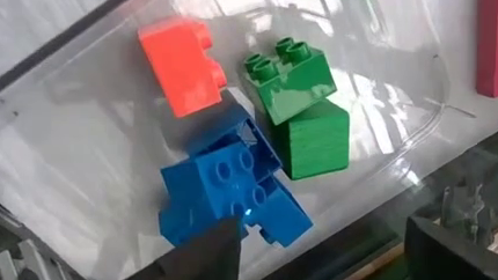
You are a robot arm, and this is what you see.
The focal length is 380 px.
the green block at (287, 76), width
0.033 metres
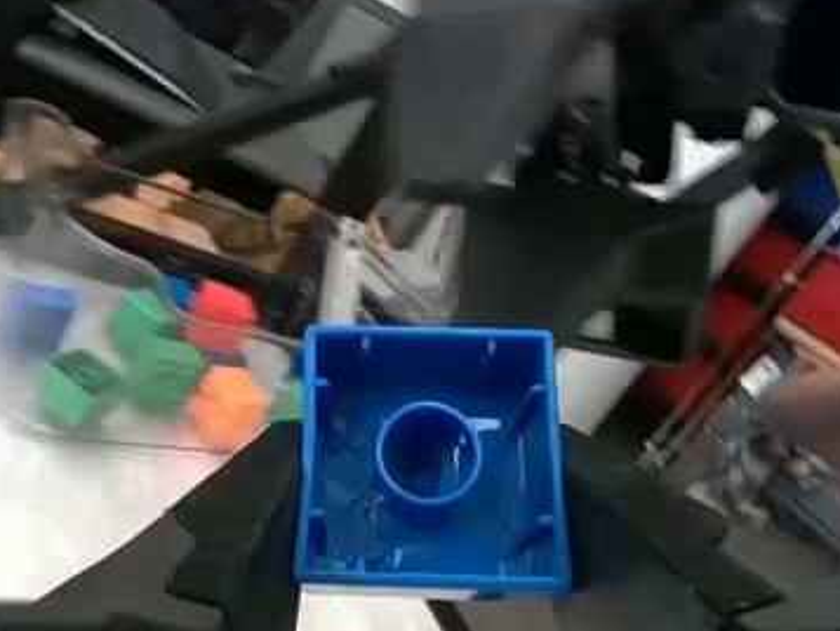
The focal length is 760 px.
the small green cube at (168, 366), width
0.034 metres
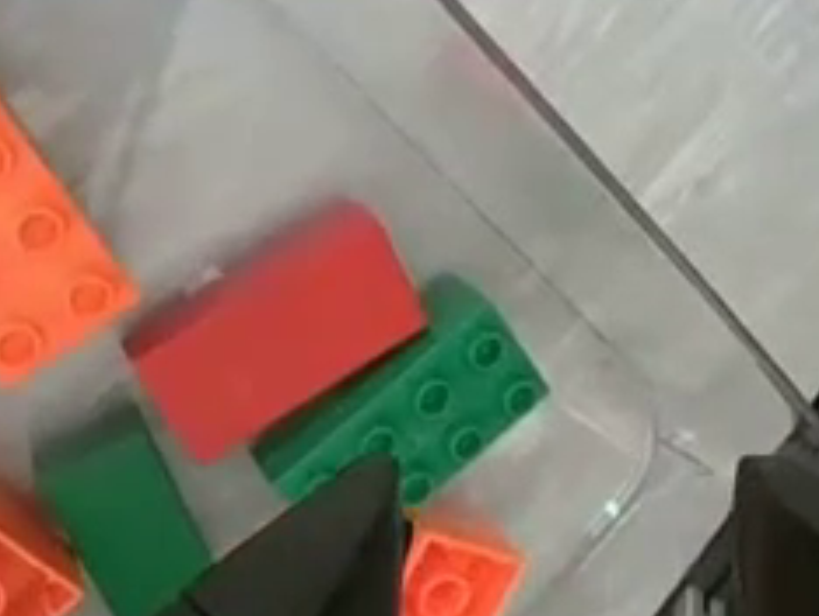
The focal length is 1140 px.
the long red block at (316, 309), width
0.032 metres
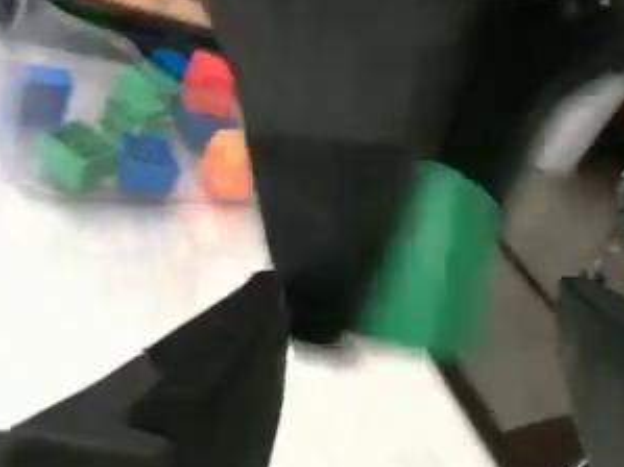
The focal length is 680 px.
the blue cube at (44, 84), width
0.029 metres
